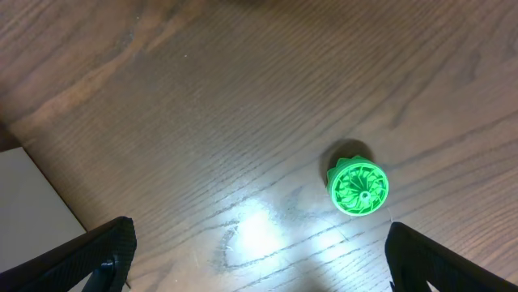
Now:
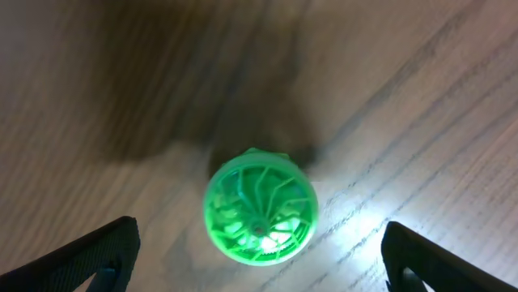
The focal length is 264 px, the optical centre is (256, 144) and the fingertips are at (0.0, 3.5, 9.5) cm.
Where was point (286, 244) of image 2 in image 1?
[374, 201]
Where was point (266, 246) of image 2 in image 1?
[365, 204]
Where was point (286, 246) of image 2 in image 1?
[374, 202]
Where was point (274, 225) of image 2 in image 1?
[370, 193]
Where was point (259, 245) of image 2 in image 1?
[359, 203]
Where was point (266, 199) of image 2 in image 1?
[365, 182]
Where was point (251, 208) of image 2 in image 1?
[358, 187]
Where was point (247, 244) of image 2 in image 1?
[355, 206]
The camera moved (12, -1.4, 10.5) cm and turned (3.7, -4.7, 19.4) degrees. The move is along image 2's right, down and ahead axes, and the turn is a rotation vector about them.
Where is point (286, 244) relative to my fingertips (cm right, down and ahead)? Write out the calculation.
Match in image 1: (374, 201)
Lens distortion: small
With the camera's turn undone = (374, 201) rotated by (-3.7, 4.7, -19.4) degrees = (418, 173)
Shift in x = 418 − 286 = 132 px
Pixels from centre = 418 − 256 = 162 px
Depth = (focal length × move right − pixels from centre × move ahead) / shift = (264 × 12 − 162 × 10.5) / 132 = (3168 − 1701) / 132 = 1467 / 132 = 11.1 cm
Right of the camera = (x − centre x) × depth / focal length = (286 − 256) × 11.1 / 264 = 1.3 cm
Down from the camera = (y − centre y) × depth / focal length = (244 − 144) × 11.1 / 264 = 4.2 cm
From the fingertips = (right, down, depth) − fingertips = (1.3, 4.2, 11.1) − (0.0, 3.5, 9.5) = (1.3, 0.7, 1.6) cm
If I closed now, would that point be between the fingertips? maybe
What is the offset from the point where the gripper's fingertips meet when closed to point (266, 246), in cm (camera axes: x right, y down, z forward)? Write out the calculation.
Match in image 1: (365, 204)
Lens distortion: small
With the camera's turn undone = (365, 204) rotated by (-3.7, 4.7, -19.4) degrees = (410, 179)
Shift in x = 410 − 266 = 144 px
Pixels from centre = 410 − 256 = 154 px
Depth = (focal length × move right − pixels from centre × move ahead) / shift = (264 × 12 − 154 × 10.5) / 144 = (3168 − 1617) / 144 = 1551 / 144 = 10.8 cm
Right of the camera = (x − centre x) × depth / focal length = (266 − 256) × 10.8 / 264 = 0.4 cm
Down from the camera = (y − centre y) × depth / focal length = (246 − 144) × 10.8 / 264 = 4.2 cm
From the fingertips = (right, down, depth) − fingertips = (0.4, 4.2, 10.8) − (0.0, 3.5, 9.5) = (0.4, 0.7, 1.3) cm
If I closed now, would that point be between the fingertips? maybe
